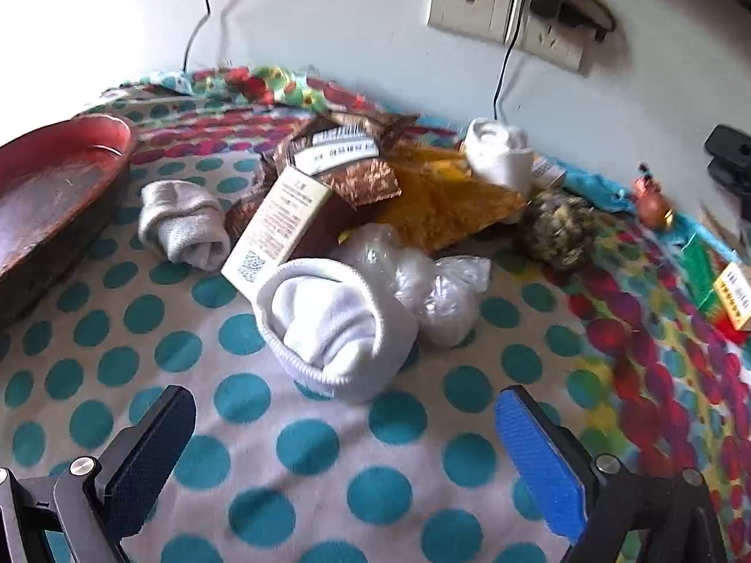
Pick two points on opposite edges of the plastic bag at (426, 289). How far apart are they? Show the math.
Actual span ≈ 6.5 cm
Edges: (342, 262), (478, 307)
Apparent span = √((478 - 342)² + (307 - 262)²) = 143 px
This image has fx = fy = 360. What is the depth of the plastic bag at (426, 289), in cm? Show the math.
Depth = focal length · actual span / apparent span = 360 · 6.5 / 143 = 16.4 cm
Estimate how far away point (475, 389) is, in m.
0.156
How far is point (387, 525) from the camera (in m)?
0.113
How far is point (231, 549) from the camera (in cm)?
10.1
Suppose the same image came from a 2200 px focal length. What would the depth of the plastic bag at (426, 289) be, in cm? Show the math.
Depth = focal length · actual span / apparent span = 2200 · 6.5 / 143 = 100.0 cm
